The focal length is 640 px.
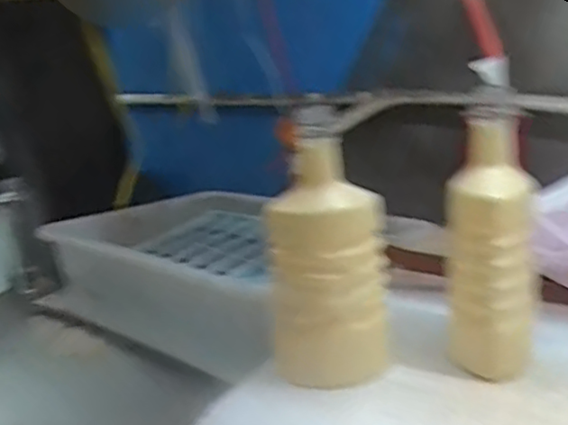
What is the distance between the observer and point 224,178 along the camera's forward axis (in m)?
1.289

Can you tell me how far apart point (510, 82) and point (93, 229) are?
25.68 inches

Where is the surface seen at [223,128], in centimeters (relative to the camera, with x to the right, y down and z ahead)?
(-11.5, -15.9, 121.3)

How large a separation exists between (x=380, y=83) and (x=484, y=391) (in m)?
0.620

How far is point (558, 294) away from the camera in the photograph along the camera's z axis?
0.706 metres

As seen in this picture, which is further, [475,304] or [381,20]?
[381,20]

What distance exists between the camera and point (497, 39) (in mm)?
920

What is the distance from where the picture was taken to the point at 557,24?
88.6cm

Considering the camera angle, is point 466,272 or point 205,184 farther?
point 205,184

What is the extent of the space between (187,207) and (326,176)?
56.3 centimetres

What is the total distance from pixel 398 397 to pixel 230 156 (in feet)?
2.543

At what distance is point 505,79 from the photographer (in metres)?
0.871

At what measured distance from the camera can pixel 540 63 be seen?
0.907 meters

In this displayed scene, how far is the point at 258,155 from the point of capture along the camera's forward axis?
1.303 meters

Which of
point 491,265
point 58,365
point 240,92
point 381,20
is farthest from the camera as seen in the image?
point 240,92

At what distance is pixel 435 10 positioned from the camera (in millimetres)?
1030

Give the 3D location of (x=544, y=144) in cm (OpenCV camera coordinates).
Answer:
(35.3, -9.2, 89.1)

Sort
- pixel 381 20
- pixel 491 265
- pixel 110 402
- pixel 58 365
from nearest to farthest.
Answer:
pixel 491 265
pixel 110 402
pixel 58 365
pixel 381 20

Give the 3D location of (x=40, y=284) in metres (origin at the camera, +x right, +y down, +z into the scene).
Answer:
(-0.425, 0.125, 1.107)

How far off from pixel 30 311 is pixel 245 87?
545 mm

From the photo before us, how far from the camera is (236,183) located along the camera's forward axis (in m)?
1.309

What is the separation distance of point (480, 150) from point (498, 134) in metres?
0.019
